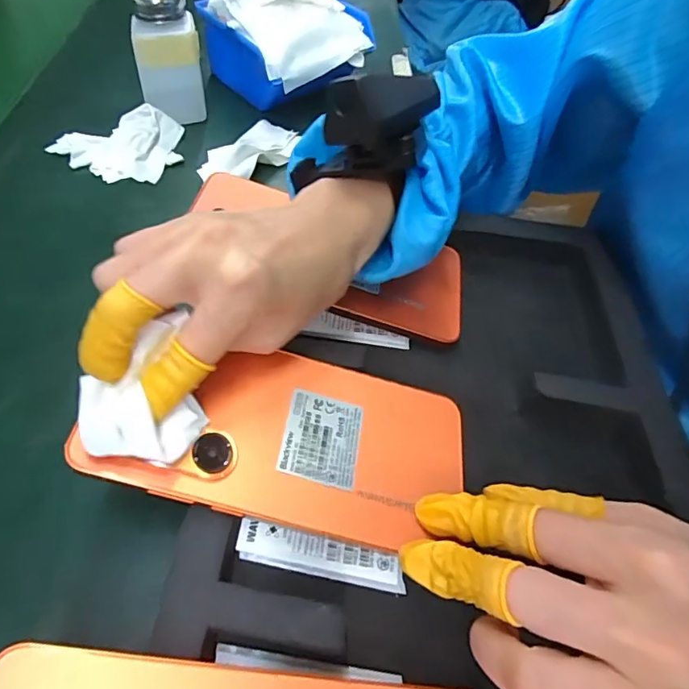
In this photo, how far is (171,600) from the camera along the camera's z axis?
192mm

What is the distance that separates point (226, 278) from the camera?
0.583 ft

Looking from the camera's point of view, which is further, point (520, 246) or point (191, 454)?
point (520, 246)

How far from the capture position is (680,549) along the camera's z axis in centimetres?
16.9

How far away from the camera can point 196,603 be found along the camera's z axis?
0.191 meters

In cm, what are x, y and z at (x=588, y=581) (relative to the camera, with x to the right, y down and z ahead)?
(8.0, 7.7, 18.2)

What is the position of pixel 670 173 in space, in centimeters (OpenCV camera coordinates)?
(16.2, -8.7, 25.2)

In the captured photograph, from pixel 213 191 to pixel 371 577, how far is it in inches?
8.78

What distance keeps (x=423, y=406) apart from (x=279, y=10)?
361mm

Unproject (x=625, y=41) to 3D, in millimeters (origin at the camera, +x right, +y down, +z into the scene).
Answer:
(139, -151, 239)

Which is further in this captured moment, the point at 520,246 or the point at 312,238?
the point at 520,246

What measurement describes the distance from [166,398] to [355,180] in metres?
0.145

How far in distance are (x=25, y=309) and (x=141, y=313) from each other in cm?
16.4

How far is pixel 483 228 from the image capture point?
1.050 feet

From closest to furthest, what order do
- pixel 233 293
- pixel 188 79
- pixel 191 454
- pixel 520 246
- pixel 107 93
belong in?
pixel 233 293
pixel 191 454
pixel 520 246
pixel 188 79
pixel 107 93

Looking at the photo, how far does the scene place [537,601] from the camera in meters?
0.171

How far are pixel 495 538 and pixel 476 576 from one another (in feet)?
0.077

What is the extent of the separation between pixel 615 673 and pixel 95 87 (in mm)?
572

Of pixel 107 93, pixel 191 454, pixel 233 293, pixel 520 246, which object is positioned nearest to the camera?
pixel 233 293

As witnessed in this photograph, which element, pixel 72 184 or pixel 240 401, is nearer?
pixel 240 401

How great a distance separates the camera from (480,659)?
0.596 ft

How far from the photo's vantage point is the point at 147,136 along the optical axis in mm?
370

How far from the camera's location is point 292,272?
0.654 feet
